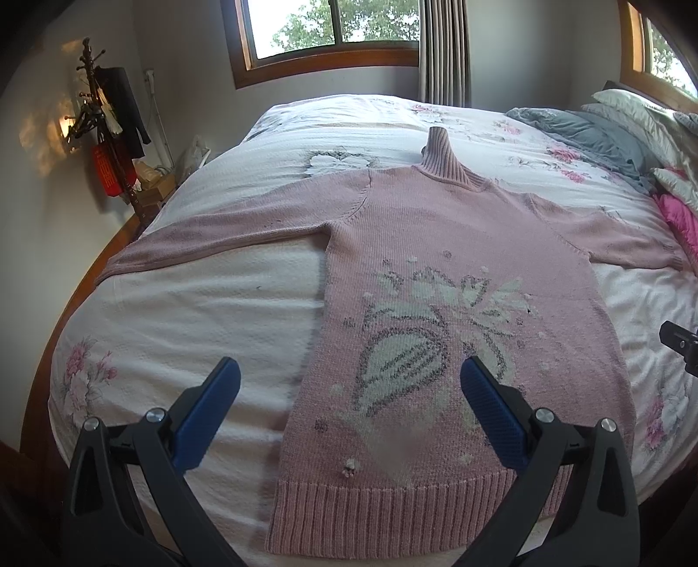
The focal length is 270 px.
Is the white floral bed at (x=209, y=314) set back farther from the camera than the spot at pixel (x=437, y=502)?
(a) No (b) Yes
b
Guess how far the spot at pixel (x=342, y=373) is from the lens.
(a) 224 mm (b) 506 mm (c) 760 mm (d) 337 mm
a
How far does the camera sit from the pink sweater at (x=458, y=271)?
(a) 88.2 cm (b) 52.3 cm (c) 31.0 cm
c
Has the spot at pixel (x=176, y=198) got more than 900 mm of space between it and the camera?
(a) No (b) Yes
a
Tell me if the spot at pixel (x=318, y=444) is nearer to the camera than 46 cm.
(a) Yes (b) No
a
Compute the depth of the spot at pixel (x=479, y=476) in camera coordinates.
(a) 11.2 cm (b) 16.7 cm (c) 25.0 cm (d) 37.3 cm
b
